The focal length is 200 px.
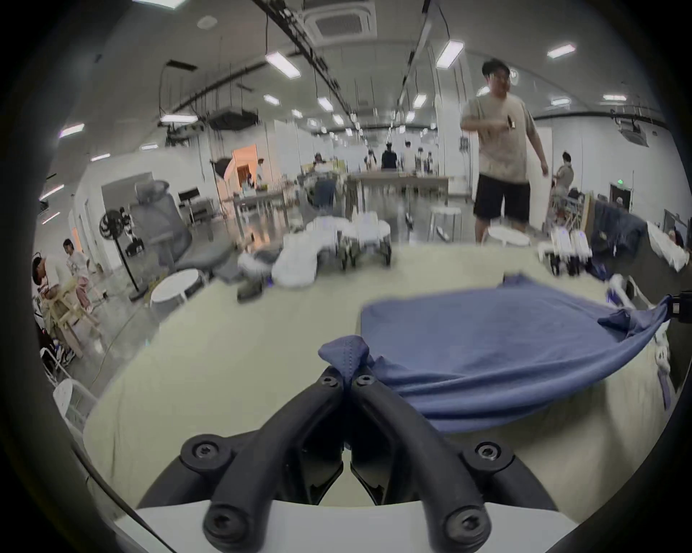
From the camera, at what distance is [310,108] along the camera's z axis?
5.380 metres

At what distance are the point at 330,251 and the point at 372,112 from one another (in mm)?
7457

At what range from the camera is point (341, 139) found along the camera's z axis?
5.874m

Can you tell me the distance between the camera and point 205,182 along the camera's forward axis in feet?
17.929

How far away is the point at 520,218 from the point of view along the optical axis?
114.7cm

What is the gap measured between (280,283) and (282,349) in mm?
290

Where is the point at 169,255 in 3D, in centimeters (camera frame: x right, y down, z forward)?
(-115.7, -14.0, 100.8)

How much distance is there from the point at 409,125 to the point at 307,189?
19.483ft

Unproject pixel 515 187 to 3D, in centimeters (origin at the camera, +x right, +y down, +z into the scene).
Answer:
(121.0, -63.9, 103.8)

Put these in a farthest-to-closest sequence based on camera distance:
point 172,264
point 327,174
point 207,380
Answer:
point 327,174 > point 172,264 > point 207,380

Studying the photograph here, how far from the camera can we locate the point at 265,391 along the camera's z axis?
31.9 cm

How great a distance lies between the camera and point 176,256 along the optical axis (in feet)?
4.314

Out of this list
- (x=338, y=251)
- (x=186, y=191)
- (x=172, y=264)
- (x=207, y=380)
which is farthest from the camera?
(x=186, y=191)

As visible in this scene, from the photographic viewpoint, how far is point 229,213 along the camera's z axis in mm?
5509

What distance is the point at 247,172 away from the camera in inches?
230.46

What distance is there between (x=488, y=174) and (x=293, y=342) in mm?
1584

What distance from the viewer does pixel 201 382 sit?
12.84 inches

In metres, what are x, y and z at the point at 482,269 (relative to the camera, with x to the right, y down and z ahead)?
(0.493, -0.025, 0.639)

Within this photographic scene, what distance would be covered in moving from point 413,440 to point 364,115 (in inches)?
313.27

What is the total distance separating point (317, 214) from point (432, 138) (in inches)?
230.66

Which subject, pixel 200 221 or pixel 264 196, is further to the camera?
pixel 200 221

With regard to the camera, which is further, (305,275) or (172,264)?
(172,264)

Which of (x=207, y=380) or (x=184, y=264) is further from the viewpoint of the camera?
(x=184, y=264)
